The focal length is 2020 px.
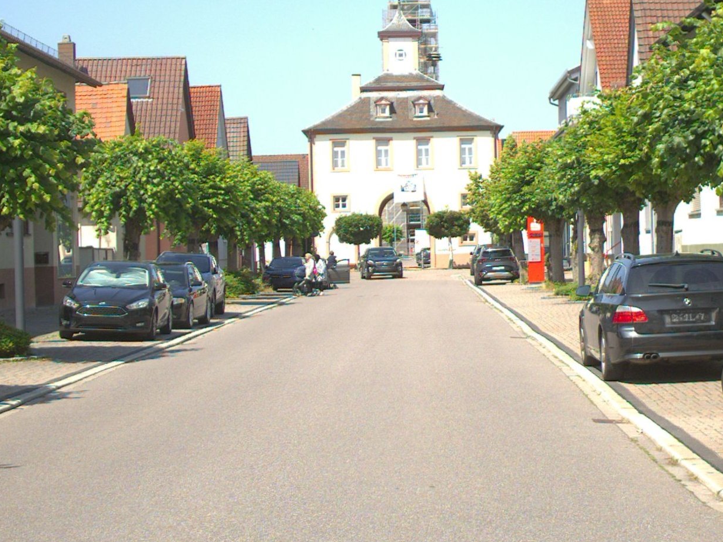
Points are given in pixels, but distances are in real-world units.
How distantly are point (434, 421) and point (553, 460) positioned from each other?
3.32 meters

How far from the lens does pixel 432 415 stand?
773 inches

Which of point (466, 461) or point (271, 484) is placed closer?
point (271, 484)

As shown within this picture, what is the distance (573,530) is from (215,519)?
2111mm

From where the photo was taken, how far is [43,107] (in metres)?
30.3

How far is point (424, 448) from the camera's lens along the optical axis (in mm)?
16417

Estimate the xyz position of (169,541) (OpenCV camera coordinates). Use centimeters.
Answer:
(-103, 144, 1085)

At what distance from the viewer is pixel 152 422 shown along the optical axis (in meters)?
19.7

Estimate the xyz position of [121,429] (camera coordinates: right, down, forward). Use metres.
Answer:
(-2.26, 1.49, 19.12)

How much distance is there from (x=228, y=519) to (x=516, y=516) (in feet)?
5.57

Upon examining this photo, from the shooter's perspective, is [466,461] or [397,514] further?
[466,461]

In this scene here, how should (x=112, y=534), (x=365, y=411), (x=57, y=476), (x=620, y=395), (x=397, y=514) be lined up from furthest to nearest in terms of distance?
(x=620, y=395) > (x=365, y=411) > (x=57, y=476) > (x=397, y=514) > (x=112, y=534)

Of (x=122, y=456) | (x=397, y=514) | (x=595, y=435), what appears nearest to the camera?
(x=397, y=514)

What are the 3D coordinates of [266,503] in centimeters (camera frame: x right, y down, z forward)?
(-59, 143, 1256)

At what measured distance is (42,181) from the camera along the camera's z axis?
98.9 feet

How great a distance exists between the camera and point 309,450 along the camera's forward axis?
16182 mm

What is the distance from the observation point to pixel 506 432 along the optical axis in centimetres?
1789

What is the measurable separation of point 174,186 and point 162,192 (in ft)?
1.10

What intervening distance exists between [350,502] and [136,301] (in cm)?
2536

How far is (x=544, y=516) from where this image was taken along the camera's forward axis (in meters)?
11.9

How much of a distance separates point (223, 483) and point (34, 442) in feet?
16.1

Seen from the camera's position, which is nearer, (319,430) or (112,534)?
(112,534)

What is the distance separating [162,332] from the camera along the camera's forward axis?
3803 centimetres
